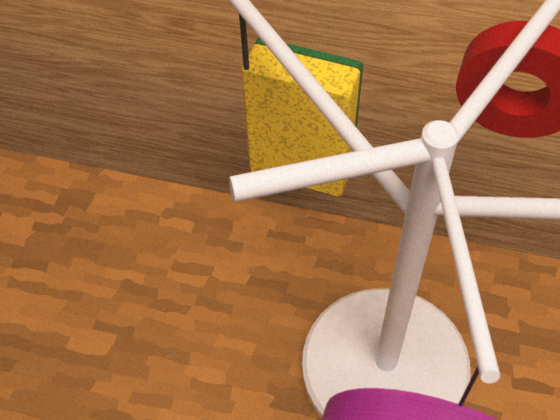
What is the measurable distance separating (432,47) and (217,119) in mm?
226

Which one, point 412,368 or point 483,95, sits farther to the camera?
point 412,368

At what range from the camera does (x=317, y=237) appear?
0.597 m

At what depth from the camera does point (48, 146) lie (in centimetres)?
81.8

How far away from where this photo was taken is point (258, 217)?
23.98 inches

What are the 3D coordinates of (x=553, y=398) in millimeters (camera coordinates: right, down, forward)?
(191, 132, 518)

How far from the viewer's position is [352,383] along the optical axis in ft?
1.684

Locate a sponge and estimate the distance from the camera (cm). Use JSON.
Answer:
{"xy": [292, 113], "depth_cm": 49.7}

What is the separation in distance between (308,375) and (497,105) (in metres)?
0.227

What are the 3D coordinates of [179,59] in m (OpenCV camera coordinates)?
(-0.087, -0.130, 0.651)

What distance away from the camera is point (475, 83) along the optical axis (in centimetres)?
39.9

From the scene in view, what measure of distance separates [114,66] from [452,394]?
408 millimetres

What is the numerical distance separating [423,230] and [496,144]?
299mm

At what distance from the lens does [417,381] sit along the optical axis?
513mm

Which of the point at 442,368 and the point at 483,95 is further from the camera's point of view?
the point at 442,368

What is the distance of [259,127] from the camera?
0.521 meters

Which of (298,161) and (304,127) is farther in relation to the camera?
(298,161)

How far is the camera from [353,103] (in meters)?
0.487
